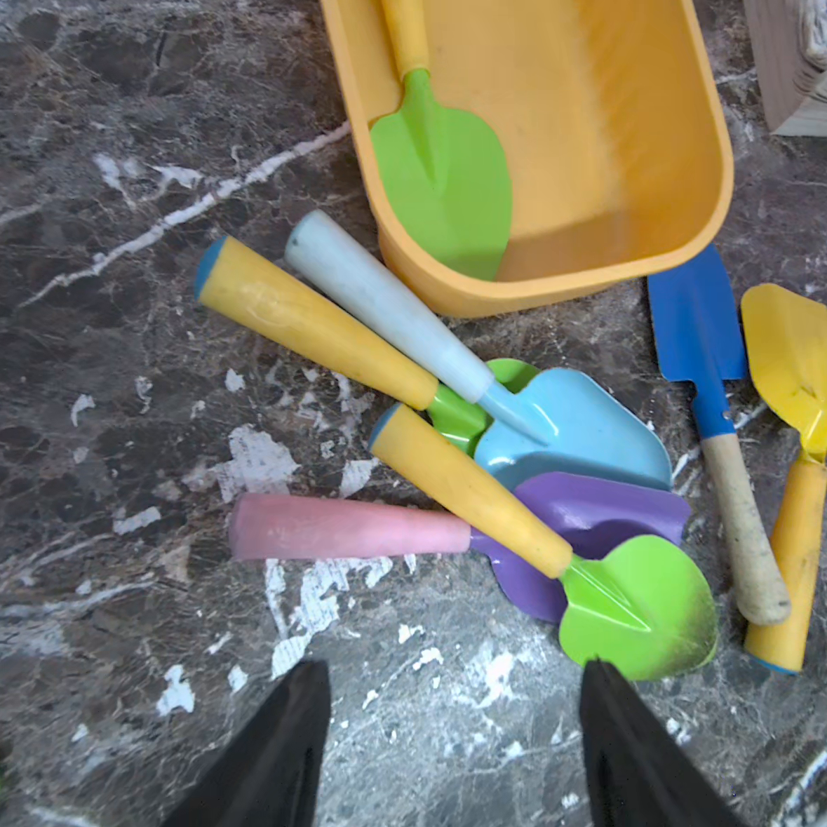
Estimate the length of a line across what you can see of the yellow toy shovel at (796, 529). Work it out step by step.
Physical size ≈ 19.6 cm
Edges: (793, 293), (799, 671)
Size in the image = √((799 − 793)² + (671 − 293)²) = 378 px
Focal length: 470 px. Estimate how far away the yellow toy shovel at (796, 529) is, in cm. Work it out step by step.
Depth = focal length × physical size / size in the image = 470 × 19.6 / 378 = 24.4 cm
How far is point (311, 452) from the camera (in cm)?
22.1
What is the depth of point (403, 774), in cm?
21.5
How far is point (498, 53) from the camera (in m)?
0.26
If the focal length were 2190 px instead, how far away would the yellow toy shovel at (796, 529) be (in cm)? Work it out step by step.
Depth = focal length × physical size / size in the image = 2190 × 19.6 / 378 = 113.6 cm
